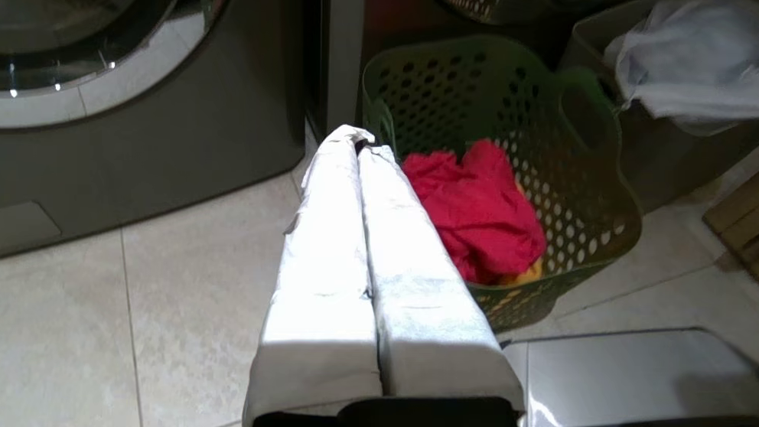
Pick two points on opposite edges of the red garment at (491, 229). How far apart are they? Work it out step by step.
Real size ≈ 20.9 cm
Edges: (449, 152), (515, 274)
Apparent size = √((515 − 449)² + (274 − 152)²) = 139 px
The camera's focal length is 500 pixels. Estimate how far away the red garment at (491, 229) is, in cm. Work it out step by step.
Depth = focal length × real size / apparent size = 500 × 20.9 / 139 = 75.2 cm
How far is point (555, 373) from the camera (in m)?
0.517
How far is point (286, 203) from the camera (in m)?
0.941
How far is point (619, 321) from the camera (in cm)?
80.6
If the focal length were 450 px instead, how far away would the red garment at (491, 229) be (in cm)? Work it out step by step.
Depth = focal length × real size / apparent size = 450 × 20.9 / 139 = 67.7 cm
